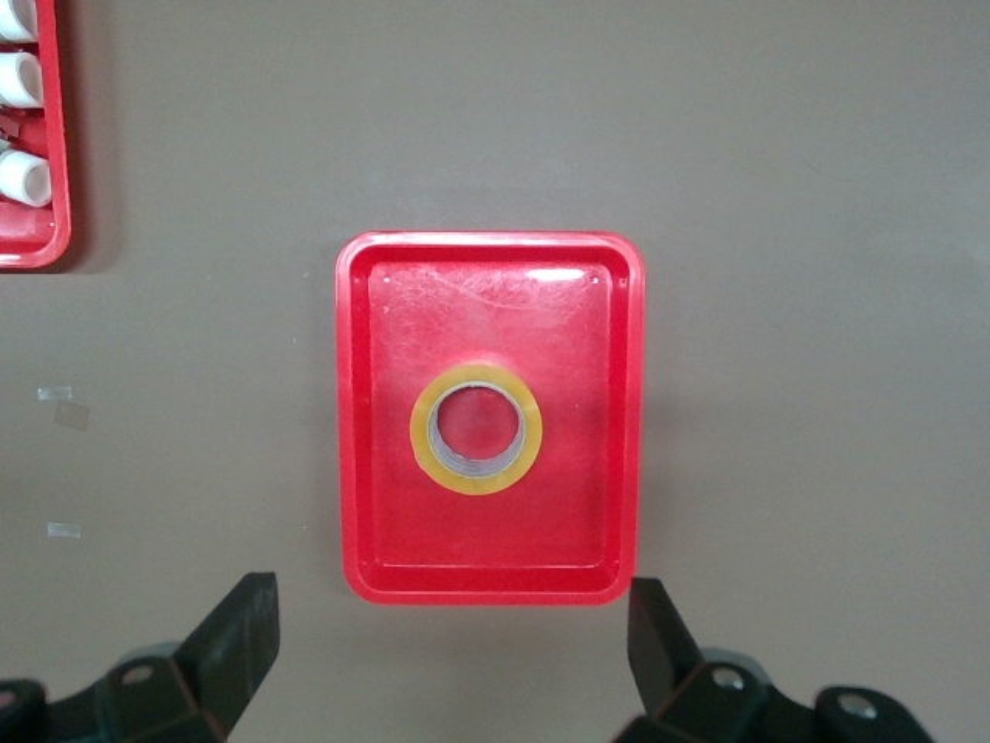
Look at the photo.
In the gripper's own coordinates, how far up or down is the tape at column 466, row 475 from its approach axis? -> down by 0.066 m
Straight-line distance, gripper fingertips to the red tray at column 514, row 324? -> 0.394 m
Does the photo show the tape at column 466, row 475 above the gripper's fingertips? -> yes
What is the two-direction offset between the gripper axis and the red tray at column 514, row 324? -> right by 0.028 m, up by 0.060 m
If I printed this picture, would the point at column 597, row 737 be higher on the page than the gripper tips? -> no
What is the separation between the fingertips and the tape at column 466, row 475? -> 0.345 m
